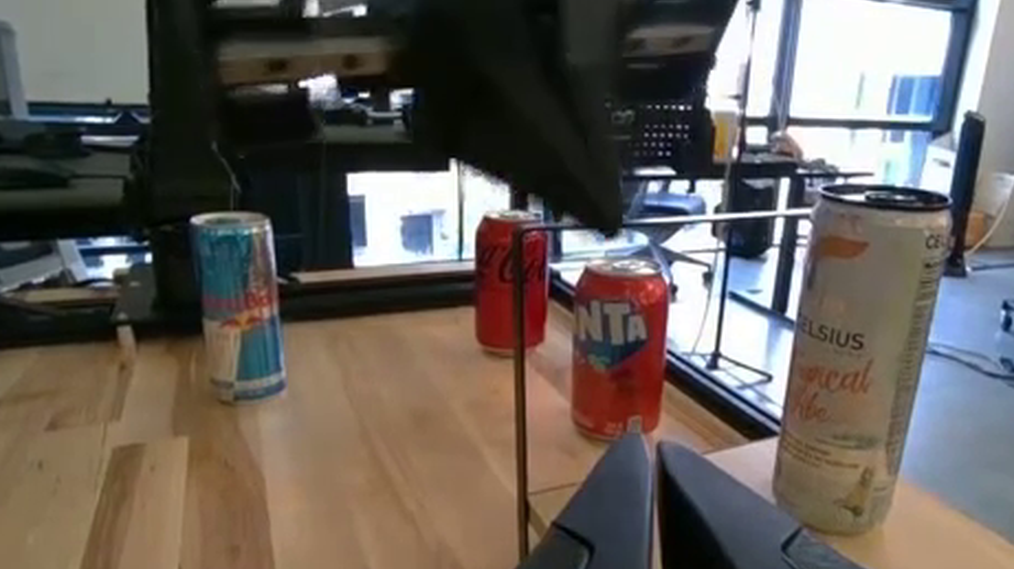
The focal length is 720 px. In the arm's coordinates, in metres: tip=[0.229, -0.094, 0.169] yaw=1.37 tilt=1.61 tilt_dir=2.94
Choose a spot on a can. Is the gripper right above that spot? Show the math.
Can: at (878, 247)
Spot straight below the gripper: below the picture
Offset right in the picture ≈ 0.100 m
Offset up in the picture ≈ 0.186 m
Picture right, in the arm's axes = (cos(yaw), sin(yaw)) = (cos(1.37), sin(1.37)) = (0.199, 0.980)
Picture up, in the arm's axes = (-sin(yaw), cos(yaw)) = (-0.980, 0.199)
Move = offset right * picture right + offset up * picture up = 0.100 * (0.199, 0.980) + 0.186 * (-0.980, 0.199) = (-0.162, 0.135) m
Goal = tip + move = (0.229, -0.094) + (-0.162, 0.135) = (0.067, 0.041) m
Length of the move = sqrt((-0.162)^2 + 0.135^2) = 0.211 m
Lined up (within 0.02 m)? 0.211 >= 0.02, so no
